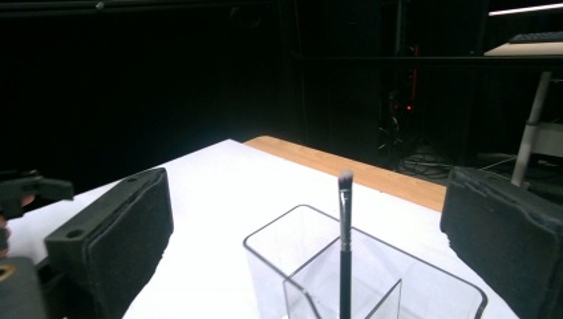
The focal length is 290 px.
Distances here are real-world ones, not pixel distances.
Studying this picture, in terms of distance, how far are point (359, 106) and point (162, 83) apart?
1010mm

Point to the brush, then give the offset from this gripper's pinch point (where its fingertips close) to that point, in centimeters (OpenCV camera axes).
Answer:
(344, 245), offset (3.2, 4.9, 7.3)

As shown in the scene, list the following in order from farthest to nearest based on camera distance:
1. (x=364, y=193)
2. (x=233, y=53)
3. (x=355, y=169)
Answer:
(x=233, y=53)
(x=355, y=169)
(x=364, y=193)

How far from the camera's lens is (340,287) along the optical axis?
188 mm

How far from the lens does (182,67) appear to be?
1.18 meters

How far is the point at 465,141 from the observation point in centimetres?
157.2

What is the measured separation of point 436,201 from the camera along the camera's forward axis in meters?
0.40

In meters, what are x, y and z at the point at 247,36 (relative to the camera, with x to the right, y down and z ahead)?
(-0.159, -0.581, 1.366)

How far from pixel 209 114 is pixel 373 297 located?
3.979ft

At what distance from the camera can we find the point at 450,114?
1.68m

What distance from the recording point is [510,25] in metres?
1.26

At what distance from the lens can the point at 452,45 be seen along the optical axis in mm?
1513

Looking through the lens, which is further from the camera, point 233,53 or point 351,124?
point 351,124

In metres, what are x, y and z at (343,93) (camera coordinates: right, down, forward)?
(0.344, -0.362, 1.597)

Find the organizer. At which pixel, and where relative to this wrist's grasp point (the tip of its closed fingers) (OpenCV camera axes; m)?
[279, 230], offset (-0.010, 0.046, 0.102)

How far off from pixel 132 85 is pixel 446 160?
1778mm

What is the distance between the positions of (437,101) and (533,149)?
61.6 cm

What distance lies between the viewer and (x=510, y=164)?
1.74m

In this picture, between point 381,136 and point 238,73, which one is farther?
point 381,136
